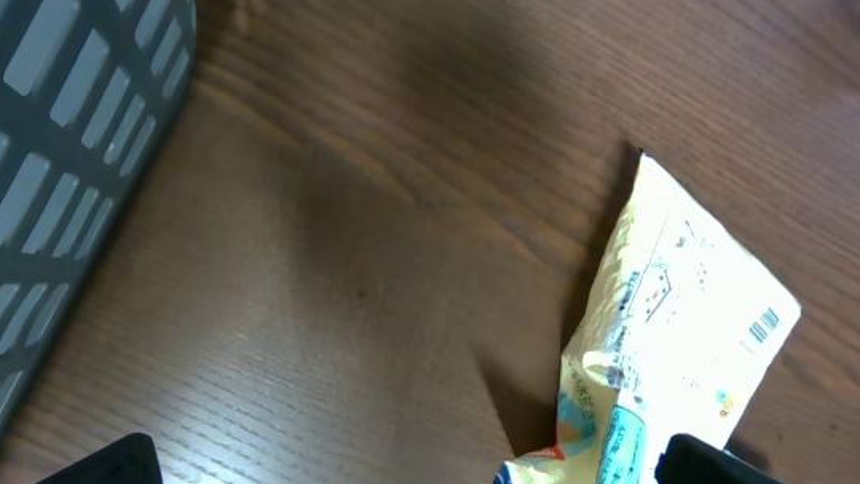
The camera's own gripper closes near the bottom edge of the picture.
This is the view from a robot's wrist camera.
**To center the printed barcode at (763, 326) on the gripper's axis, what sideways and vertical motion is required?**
18 centimetres to the right, 6 centimetres down

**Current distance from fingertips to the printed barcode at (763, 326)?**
Approximately 25 centimetres

